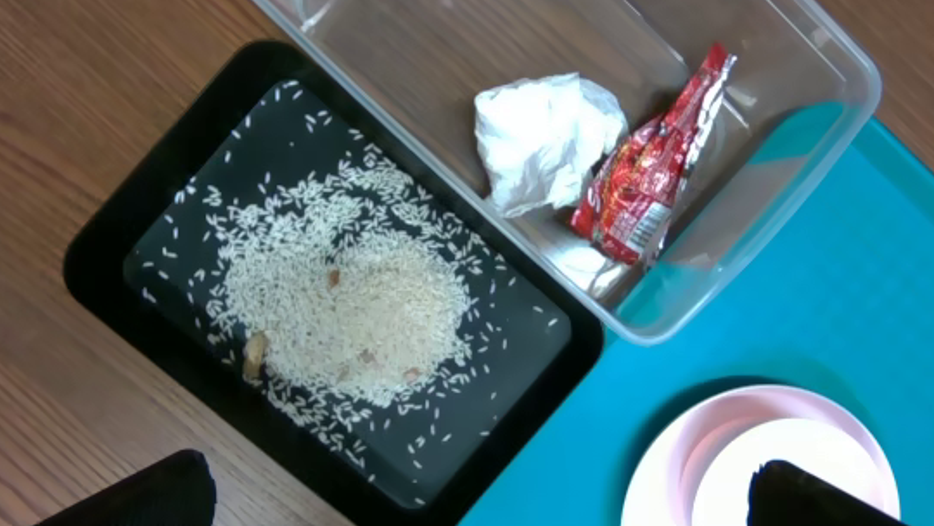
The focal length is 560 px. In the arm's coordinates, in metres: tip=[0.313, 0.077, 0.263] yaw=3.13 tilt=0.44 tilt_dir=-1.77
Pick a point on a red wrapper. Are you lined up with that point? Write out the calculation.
Red wrapper: pixel (656, 163)
Where the gripper would land: (446, 325)
Gap right in the image ≈ 0.115 m
Gap up in the image ≈ 0.097 m
Image right, in the arm's axes = (cos(yaw), sin(yaw)) = (cos(3.13), sin(3.13)) = (-1.000, 0.012)
Image up, in the arm's axes = (-sin(yaw), cos(yaw)) = (-0.012, -1.000)
Move = gap right · image right + gap up · image up = 0.115 · (-1.000, 0.012) + 0.097 · (-0.012, -1.000) = (-0.116, -0.096) m
Goal = tip + move = (0.313, 0.077) + (-0.116, -0.096) = (0.197, -0.019) m
Distance to move = √((-0.116)² + (-0.096)²) = 0.151 m
Lined up (within 0.02 m)? 0.151 ≥ 0.02, so no
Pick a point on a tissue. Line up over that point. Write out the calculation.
Tissue: pixel (535, 135)
Where the gripper would land: (446, 325)
Gap right in the image ≈ 0.047 m
Gap up in the image ≈ 0.112 m
Image right, in the arm's axes = (cos(yaw), sin(yaw)) = (cos(3.13), sin(3.13)) = (-1.000, 0.012)
Image up, in the arm's axes = (-sin(yaw), cos(yaw)) = (-0.012, -1.000)
Move = gap right · image right + gap up · image up = 0.047 · (-1.000, 0.012) + 0.112 · (-0.012, -1.000) = (-0.048, -0.111) m
Goal = tip + move = (0.313, 0.077) + (-0.048, -0.111) = (0.265, -0.034) m
Distance to move = √((-0.048)² + (-0.111)²) = 0.121 m
Lined up already (within 0.02 m)? 0.121 ≥ 0.02, so no
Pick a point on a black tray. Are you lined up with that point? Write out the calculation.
Black tray: pixel (121, 256)
Where the gripper would land: (446, 325)
Gap right in the image ≈ -0.201 m
Gap up in the image ≈ 0.042 m
Image right, in the arm's axes = (cos(yaw), sin(yaw)) = (cos(3.13), sin(3.13)) = (-1.000, 0.012)
Image up, in the arm's axes = (-sin(yaw), cos(yaw)) = (-0.012, -1.000)
Move = gap right · image right + gap up · image up = -0.201 · (-1.000, 0.012) + 0.042 · (-0.012, -1.000) = (0.200, -0.044) m
Goal = tip + move = (0.313, 0.077) + (0.200, -0.044) = (0.513, 0.033) m
Distance to move = √(0.200² + (-0.044)²) = 0.205 m
Lined up (within 0.02 m)? 0.205 ≥ 0.02, so no
